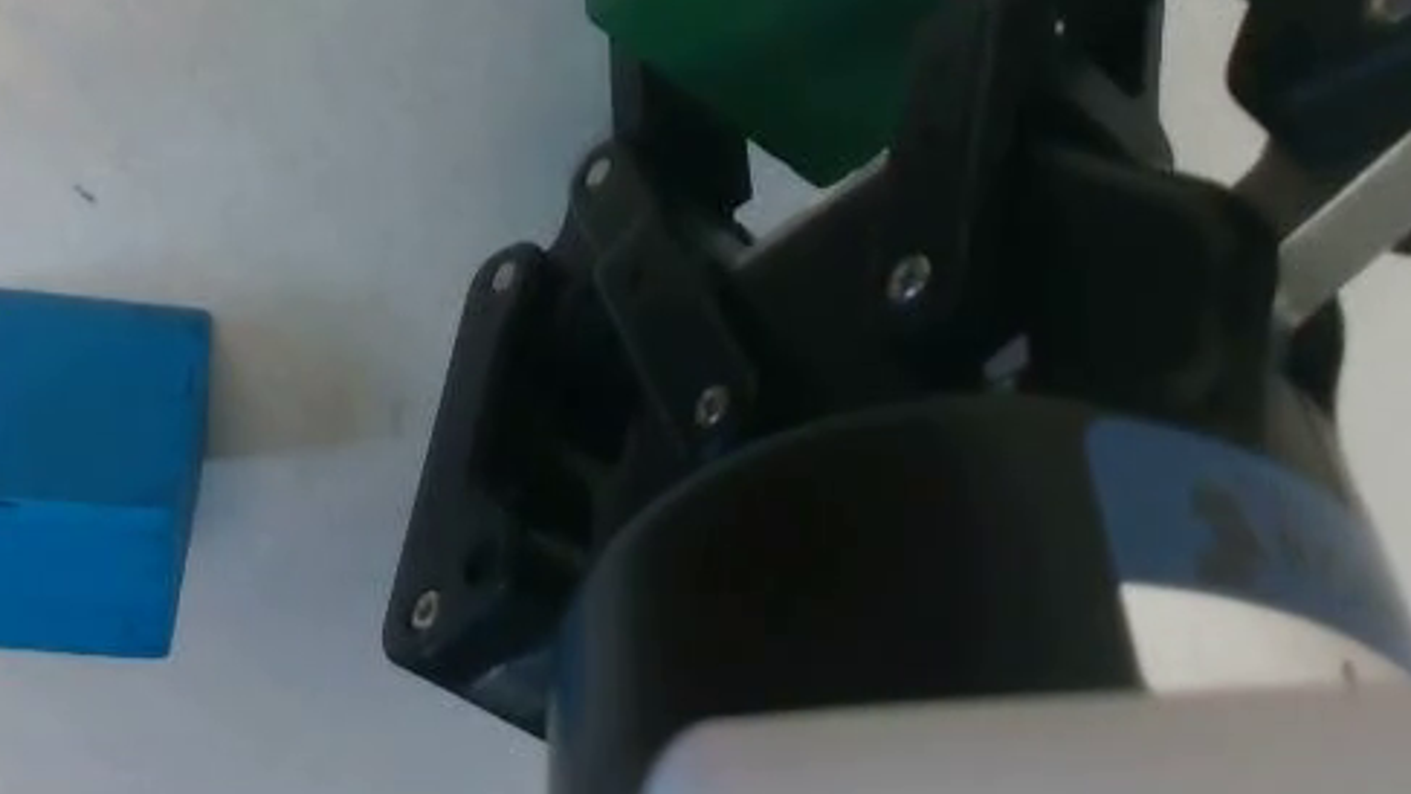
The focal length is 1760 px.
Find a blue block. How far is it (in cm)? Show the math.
Location: (42, 491)
Endpoints: (25, 647), (62, 296)
Span in the image = √((62 - 25)² + (647 - 296)²) = 353 px
Real span ≈ 6.7 cm
Depth = focal length × real span / span in the image = 1760 × 6.7 / 353 = 33.4 cm
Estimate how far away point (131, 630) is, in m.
0.336
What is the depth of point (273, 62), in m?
0.304
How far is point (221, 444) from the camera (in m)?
0.376
